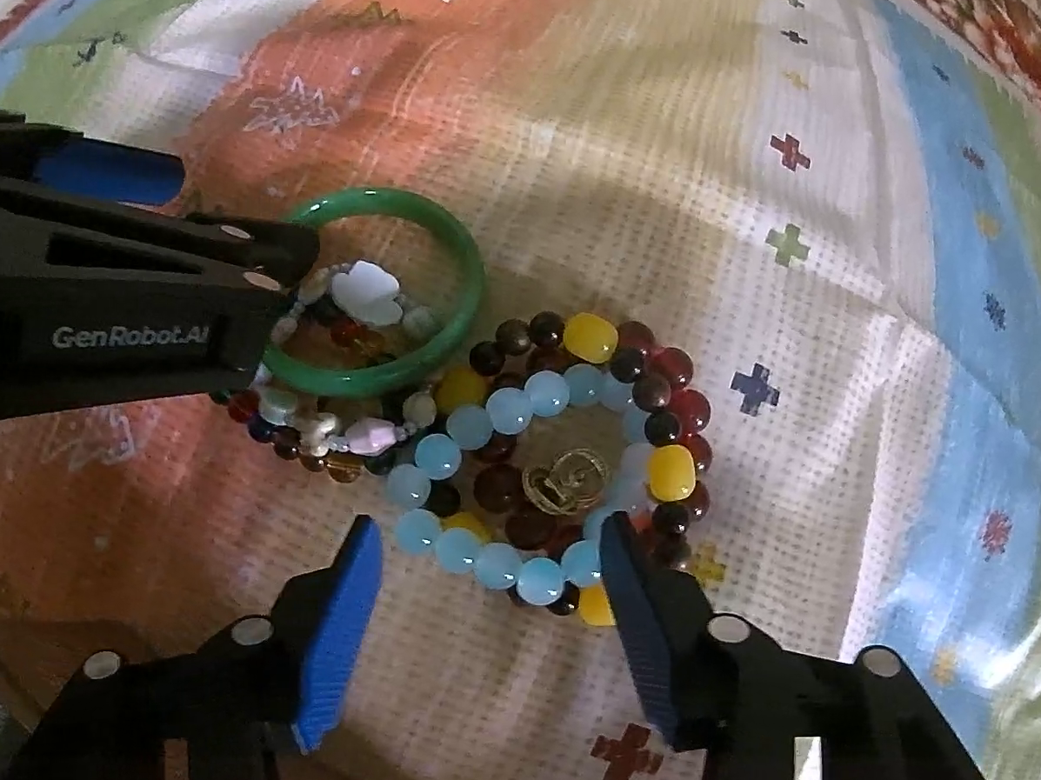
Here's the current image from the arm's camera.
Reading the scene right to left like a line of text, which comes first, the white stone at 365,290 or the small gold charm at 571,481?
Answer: the small gold charm
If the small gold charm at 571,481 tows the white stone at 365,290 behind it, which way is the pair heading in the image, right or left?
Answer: right
